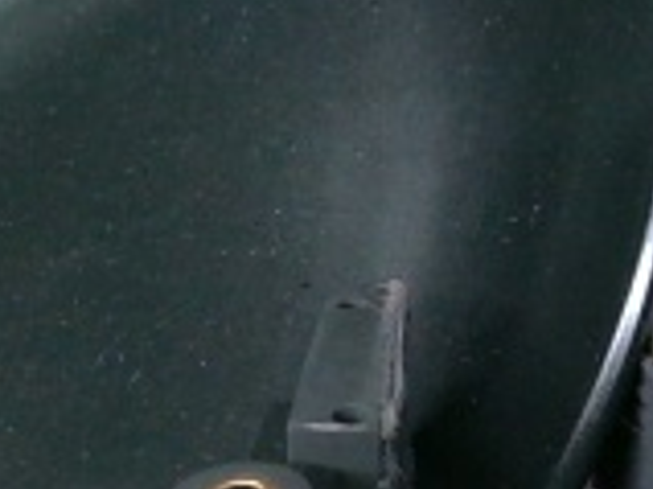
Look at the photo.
1. how far away is point (527,113) from the camera in this shot
Tell me briefly.
Close to 0.105 meters.
2. How much distance separates the camera from the plate at pixel (182,191)? Answer in a sentence.
The plate at pixel (182,191) sits about 0.166 meters away.
3. Range to point (392,145)? Tell me briefly.
Roughly 0.131 meters.
4. How far away from the viewer does point (650,100) sit? Answer in a sentence.
It's roughly 0.087 meters from the lens.
5. camera to point (531,34) distance pls
Tell me briefly.
Maybe 0.110 meters.
